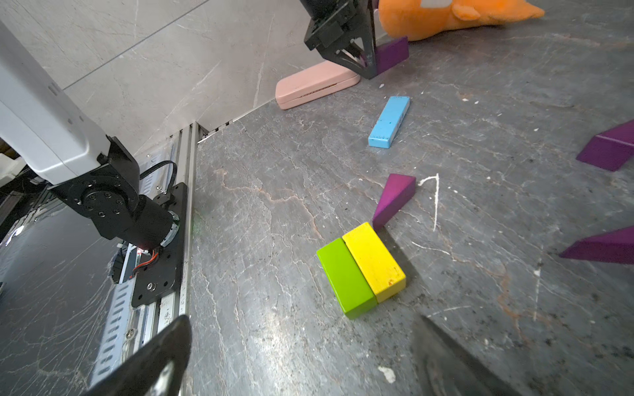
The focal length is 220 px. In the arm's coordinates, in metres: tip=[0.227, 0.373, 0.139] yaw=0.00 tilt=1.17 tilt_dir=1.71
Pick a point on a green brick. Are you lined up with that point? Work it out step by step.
Green brick: at (353, 292)
Going straight down, the gripper lands at: (353, 358)
Error right in the image ≈ 0.010 m
Error up in the image ≈ 0.041 m
Image right, in the arm's axes = (cos(yaw), sin(yaw)) = (cos(0.00), sin(0.00)) = (1.000, 0.000)
Image up, in the arm's axes = (-sin(yaw), cos(yaw)) = (0.000, 1.000)
Move = error right * image right + error up * image up = 0.010 * (1.000, 0.000) + 0.041 * (0.000, 1.000) = (0.010, 0.041) m
Goal = tip + move = (0.227, 0.373) + (0.010, 0.041) = (0.237, 0.414) m
Length of the move = sqrt(0.010^2 + 0.041^2) = 0.042 m
Lined up (within 0.02 m)? 0.042 >= 0.02, so no
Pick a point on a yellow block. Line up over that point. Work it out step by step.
Yellow block: at (377, 264)
Going straight down, the gripper lands at: (353, 358)
Error right in the image ≈ 0.034 m
Error up in the image ≈ 0.060 m
Image right, in the arm's axes = (cos(yaw), sin(yaw)) = (cos(0.00), sin(0.00)) = (1.000, 0.000)
Image up, in the arm's axes = (-sin(yaw), cos(yaw)) = (0.000, 1.000)
Move = error right * image right + error up * image up = 0.034 * (1.000, 0.000) + 0.060 * (0.000, 1.000) = (0.034, 0.060) m
Goal = tip + move = (0.227, 0.373) + (0.034, 0.060) = (0.261, 0.433) m
Length of the move = sqrt(0.034^2 + 0.060^2) = 0.069 m
Lined up to begin with (within 0.02 m)? 0.069 >= 0.02, so no
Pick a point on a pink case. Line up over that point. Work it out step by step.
Pink case: at (324, 79)
Going straight down, the gripper lands at: (353, 358)
Error right in the image ≈ 0.005 m (as if seen from straight overhead; perspective puts the point's pixel left of the landing spot)
Error up in the image ≈ 0.390 m
Image right, in the arm's axes = (cos(yaw), sin(yaw)) = (cos(0.00), sin(0.00)) = (1.000, 0.000)
Image up, in the arm's axes = (-sin(yaw), cos(yaw)) = (0.000, 1.000)
Move = error right * image right + error up * image up = 0.005 * (1.000, 0.000) + 0.390 * (0.000, 1.000) = (0.005, 0.390) m
Goal = tip + move = (0.227, 0.373) + (0.005, 0.390) = (0.232, 0.763) m
Length of the move = sqrt(0.005^2 + 0.390^2) = 0.390 m
Lined up to begin with (within 0.02 m)? 0.390 >= 0.02, so no
